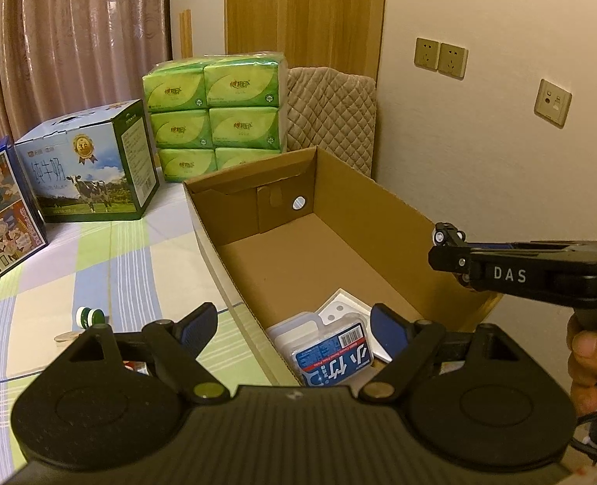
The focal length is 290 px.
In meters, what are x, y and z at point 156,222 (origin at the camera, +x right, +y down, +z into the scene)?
(-0.261, -0.036, 0.490)

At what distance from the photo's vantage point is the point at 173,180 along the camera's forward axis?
583 mm

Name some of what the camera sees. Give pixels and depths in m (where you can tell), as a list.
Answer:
- small round disc (67, 336)
- green-and-white small bottle (90, 316): 0.302 m
- blue label (329, 352): 0.259 m
- open cardboard box (379, 192): 0.356 m

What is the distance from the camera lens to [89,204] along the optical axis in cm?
45.4

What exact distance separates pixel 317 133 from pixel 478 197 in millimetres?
490

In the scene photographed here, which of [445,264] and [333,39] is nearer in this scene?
[445,264]

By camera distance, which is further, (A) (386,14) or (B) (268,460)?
(A) (386,14)

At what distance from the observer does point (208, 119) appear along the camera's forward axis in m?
0.487

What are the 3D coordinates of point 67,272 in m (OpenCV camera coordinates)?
(-0.399, 0.054, 0.384)

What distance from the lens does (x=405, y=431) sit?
0.047 metres

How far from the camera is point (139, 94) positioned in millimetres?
1131

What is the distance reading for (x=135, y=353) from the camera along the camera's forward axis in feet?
0.281

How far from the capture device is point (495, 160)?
60.5 centimetres

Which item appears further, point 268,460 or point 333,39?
point 333,39

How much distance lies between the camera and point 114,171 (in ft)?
1.369

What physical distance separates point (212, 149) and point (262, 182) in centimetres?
18.8

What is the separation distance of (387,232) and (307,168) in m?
0.165

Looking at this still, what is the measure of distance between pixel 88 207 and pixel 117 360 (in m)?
0.542
